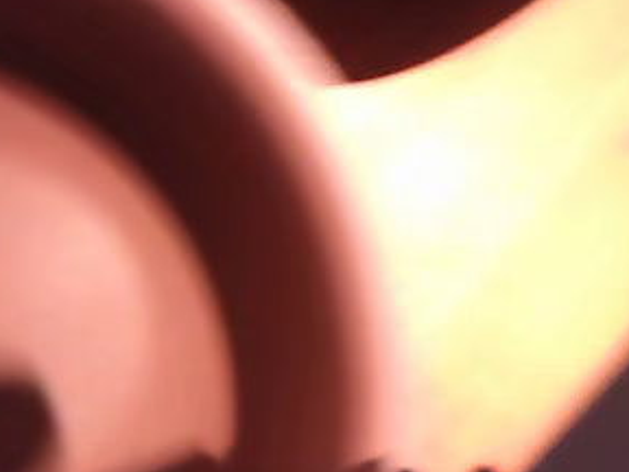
Guess how far the point at <520, 407> is from the lens. Answer: approx. 28.4 cm
Compute the norm of the vector from the point at <590, 261> to the point at <507, 239>. Answer: approx. 2.7 cm
I need the actual distance from the point at <490, 132> to the point at <149, 370>, not the on-screen one. Answer: approx. 11.8 cm
Which is closer: the point at <149, 370>, the point at <619, 18>? Answer: the point at <149, 370>
From this vantage point, how far off is the point at <603, 459>? Answer: approx. 28.9 cm
